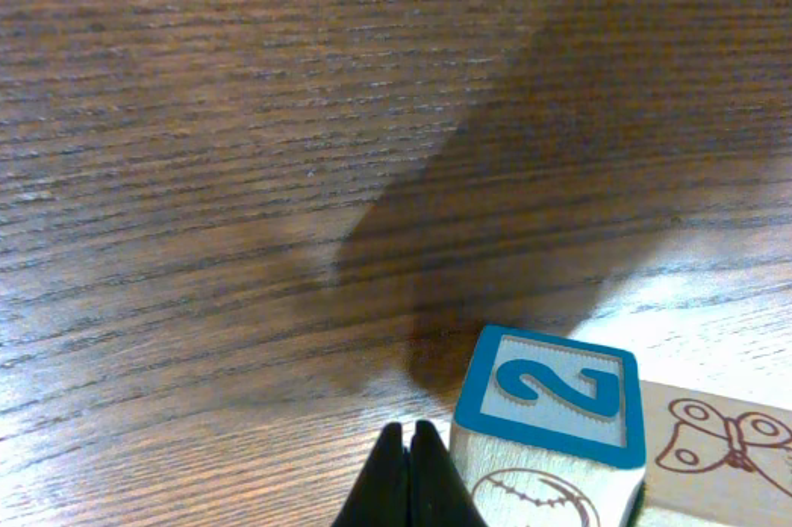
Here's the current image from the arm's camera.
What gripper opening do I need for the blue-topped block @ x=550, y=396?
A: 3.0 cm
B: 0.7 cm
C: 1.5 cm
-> A: 3.0 cm
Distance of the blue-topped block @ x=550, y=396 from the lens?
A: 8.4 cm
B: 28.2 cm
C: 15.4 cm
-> A: 8.4 cm
